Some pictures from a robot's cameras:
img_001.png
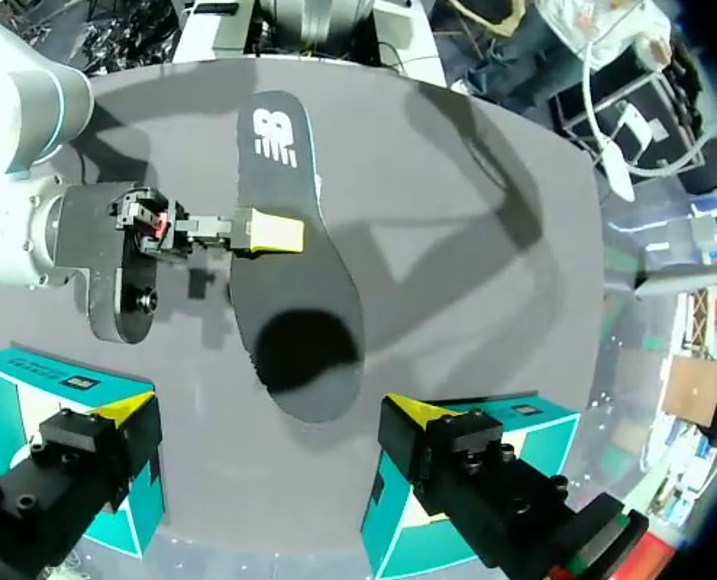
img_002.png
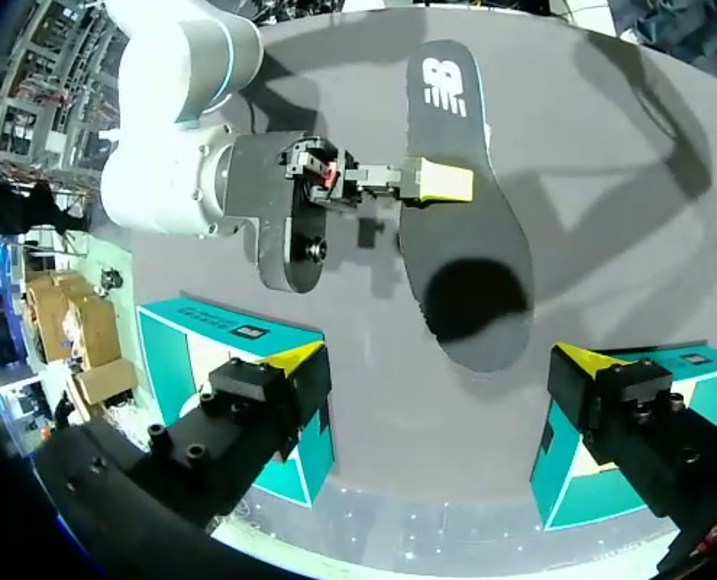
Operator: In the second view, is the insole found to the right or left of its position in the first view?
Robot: right
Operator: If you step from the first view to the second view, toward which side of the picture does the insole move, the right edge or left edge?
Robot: right edge
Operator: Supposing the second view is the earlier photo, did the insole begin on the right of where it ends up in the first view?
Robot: yes
